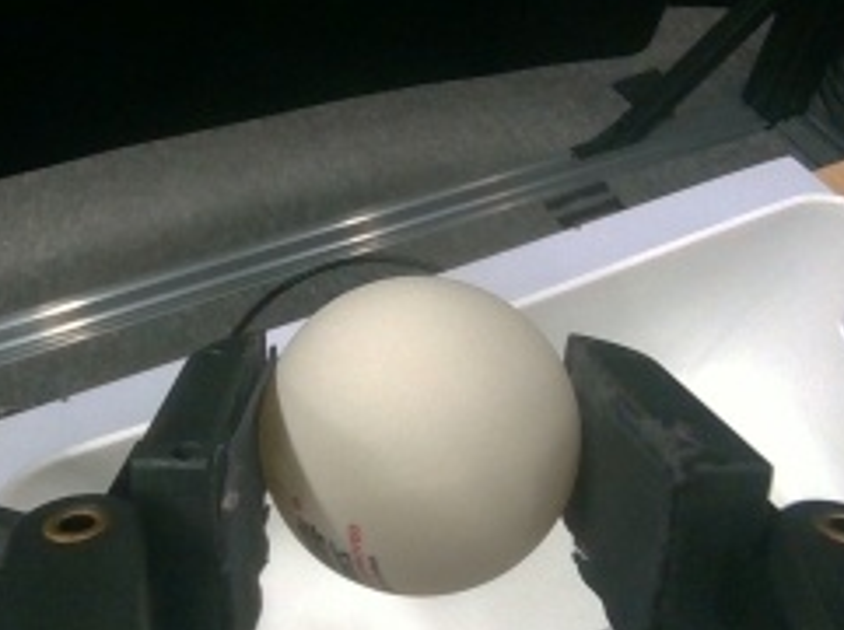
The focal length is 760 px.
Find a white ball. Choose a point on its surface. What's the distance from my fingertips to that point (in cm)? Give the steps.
Where the fingertips would meet: at (398, 400), depth ≈ 11.2 cm
White ball: at (414, 432), depth ≈ 8.1 cm
Ahead = object depth − fingertip depth = 8.1 − 11.2 = -3.1 cm
Right of the fingertips ≈ -0.1 cm
Down from the fingertips ≈ 0.2 cm
Total distance = √(ahead² + right² + down²) = √((-3.1)² + (-0.1)² + 0.2²) = 3.1 cm
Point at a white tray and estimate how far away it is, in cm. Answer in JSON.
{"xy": [821, 288], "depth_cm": 25.9}
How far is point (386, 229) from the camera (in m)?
1.271
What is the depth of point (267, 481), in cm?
9.4
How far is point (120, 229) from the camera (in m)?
1.318
